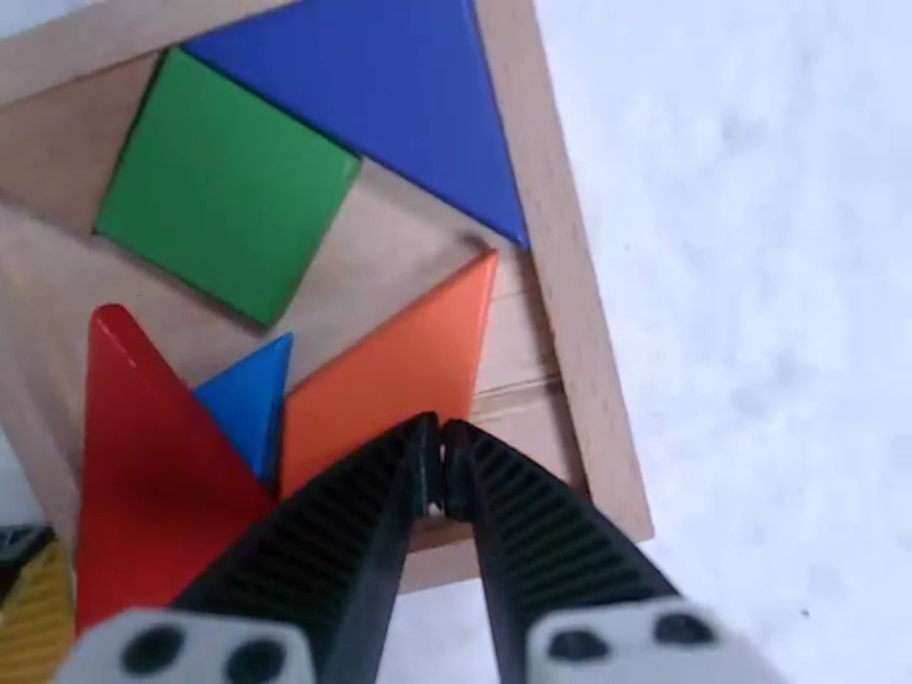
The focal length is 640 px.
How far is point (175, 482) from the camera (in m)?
0.13
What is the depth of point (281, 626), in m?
0.07
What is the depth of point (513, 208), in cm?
11.5
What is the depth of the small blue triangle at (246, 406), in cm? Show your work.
Physical size ≈ 1.6 cm
Opposite edges: (200, 401), (280, 411)
Size in pixels = √((280 - 200)² + (411 - 401)²) = 81 px
Distance from the camera = focal length × physical size / size in pixels = 640 × 1.6 / 81 = 12.6 cm
